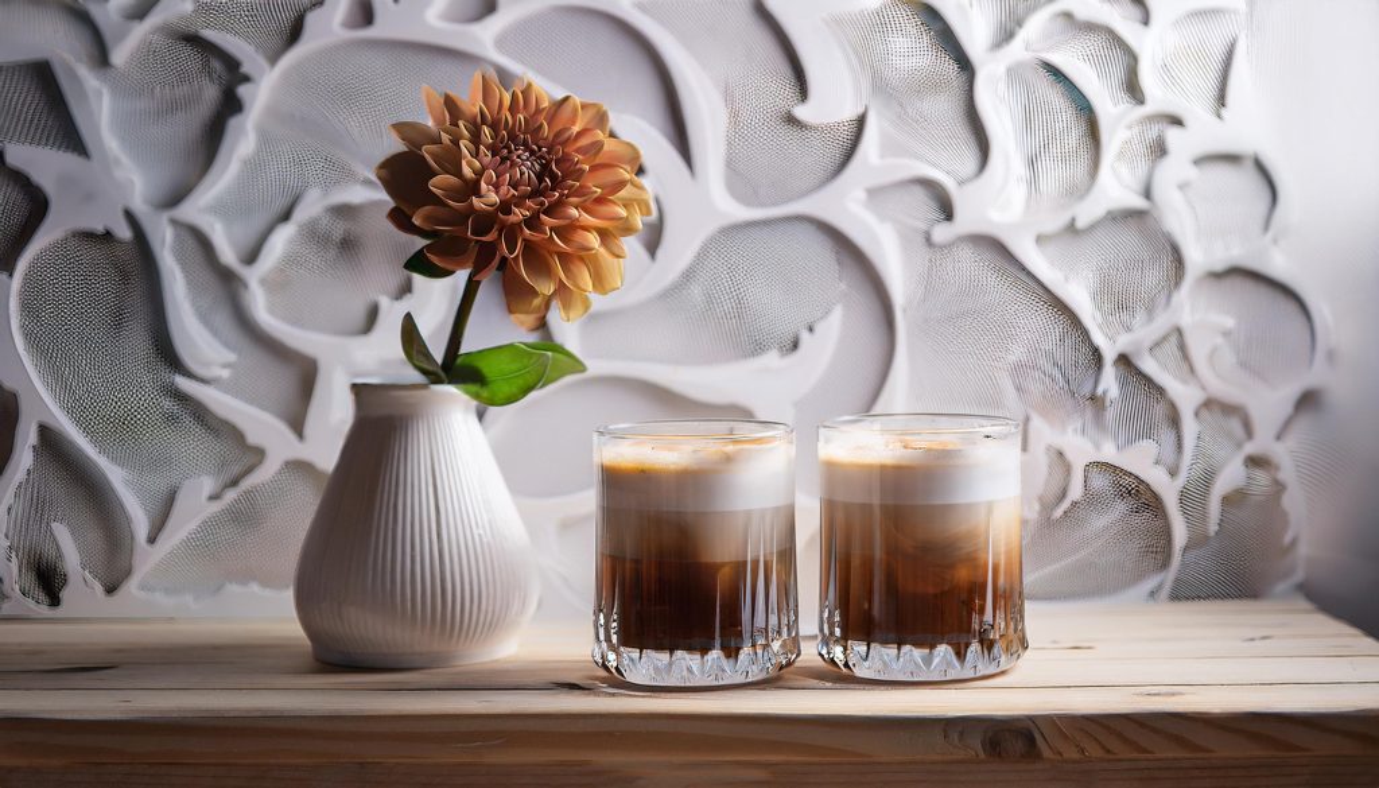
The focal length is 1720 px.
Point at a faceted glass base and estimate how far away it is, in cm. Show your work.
Location: (698, 664)
Opposite edges: (595, 664), (797, 656)
Apparent span = sqrt((797 - 595)**2 + (664 - 656)**2) = 202 px
Real span ~ 7.8 cm
Distance from the camera = focal length * real span / apparent span = 1720 * 7.8 / 202 = 66.4 cm
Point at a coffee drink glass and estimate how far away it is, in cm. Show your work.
Location: (695, 552)
Opposite edges: (695, 423), (695, 684)
Apparent span = 684 - 423 = 261 px
Real span ~ 10.2 cm
Distance from the camera = focal length * real span / apparent span = 1720 * 10.2 / 261 = 67.2 cm
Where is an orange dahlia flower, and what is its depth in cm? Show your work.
Location: (519, 191)
Opposite edges: (395, 123), (626, 252)
Apparent span = sqrt((626 - 395)**2 + (252 - 123)**2) = 265 px
Real span ~ 10.5 cm
Distance from the camera = focal length * real span / apparent span = 1720 * 10.5 / 265 = 68.2 cm
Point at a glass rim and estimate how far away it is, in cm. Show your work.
Location: (923, 429)
Opposite edges: (820, 424), (1020, 424)
Apparent span = 1020 - 820 = 200 px
Real span ~ 8.3 cm
Distance from the camera = focal length * real span / apparent span = 1720 * 8.3 / 200 = 71.4 cm
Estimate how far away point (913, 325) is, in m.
0.780
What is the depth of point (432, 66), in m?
0.774
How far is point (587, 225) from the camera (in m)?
0.680
